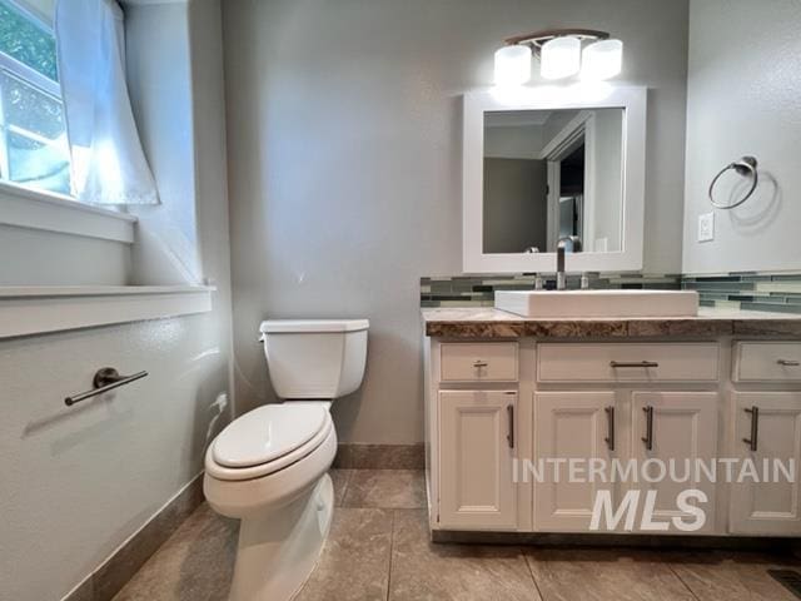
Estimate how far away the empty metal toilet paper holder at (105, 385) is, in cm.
107.1
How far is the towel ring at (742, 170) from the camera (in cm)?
138.4
